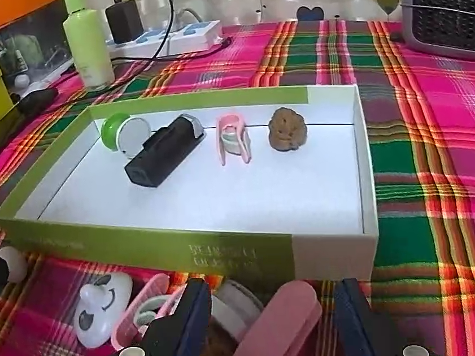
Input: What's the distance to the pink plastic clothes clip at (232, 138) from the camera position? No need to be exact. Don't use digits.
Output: twenty-four centimetres
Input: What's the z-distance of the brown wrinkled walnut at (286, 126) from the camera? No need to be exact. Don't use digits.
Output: twenty-three centimetres
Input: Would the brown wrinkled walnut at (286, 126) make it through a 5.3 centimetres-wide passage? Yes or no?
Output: yes
